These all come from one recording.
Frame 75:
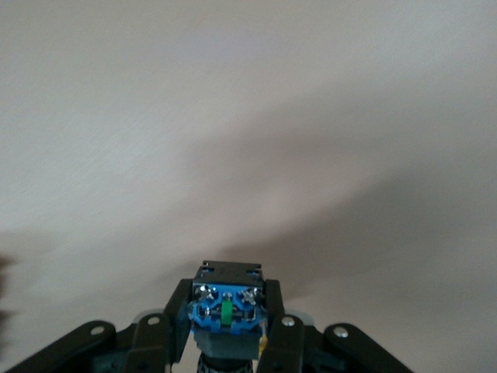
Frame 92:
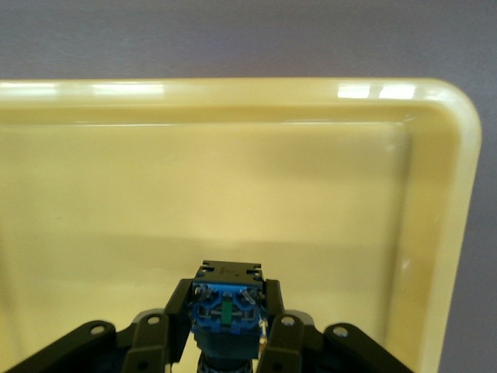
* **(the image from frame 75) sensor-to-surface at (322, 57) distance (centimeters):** 17.5
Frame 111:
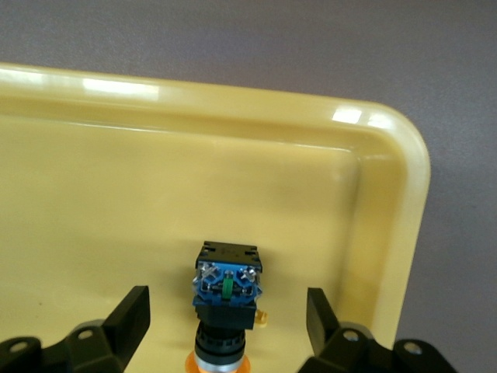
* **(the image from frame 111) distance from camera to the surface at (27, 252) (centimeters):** 17.8
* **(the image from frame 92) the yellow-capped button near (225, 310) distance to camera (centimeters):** 13.6
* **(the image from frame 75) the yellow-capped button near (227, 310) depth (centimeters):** 13.6
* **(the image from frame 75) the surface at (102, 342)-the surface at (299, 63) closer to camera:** surface at (102, 342)
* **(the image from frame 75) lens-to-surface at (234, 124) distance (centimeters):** 18.1
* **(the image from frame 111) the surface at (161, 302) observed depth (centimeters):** 18.9
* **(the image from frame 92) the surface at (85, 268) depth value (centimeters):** 21.0
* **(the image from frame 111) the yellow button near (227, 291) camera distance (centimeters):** 15.6
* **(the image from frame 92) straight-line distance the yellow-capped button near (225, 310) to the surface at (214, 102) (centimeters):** 10.3
